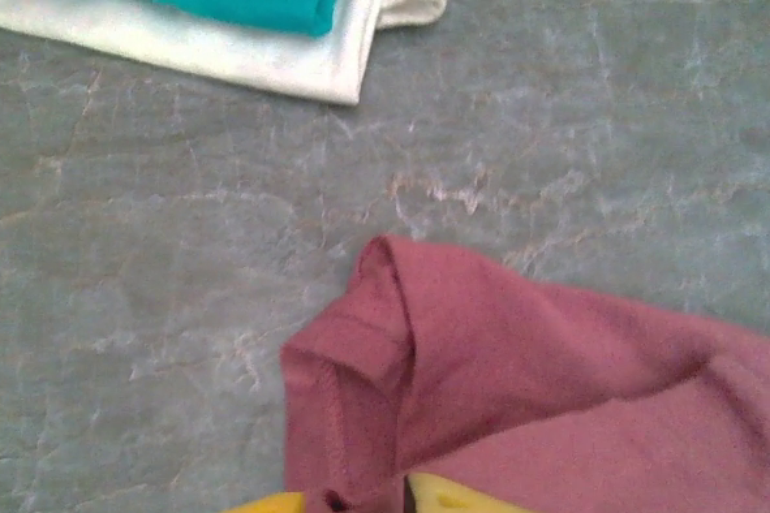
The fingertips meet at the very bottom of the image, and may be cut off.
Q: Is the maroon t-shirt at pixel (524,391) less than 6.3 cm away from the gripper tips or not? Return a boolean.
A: false
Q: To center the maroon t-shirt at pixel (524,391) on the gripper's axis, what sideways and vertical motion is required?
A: right by 6.1 cm, down by 3.2 cm
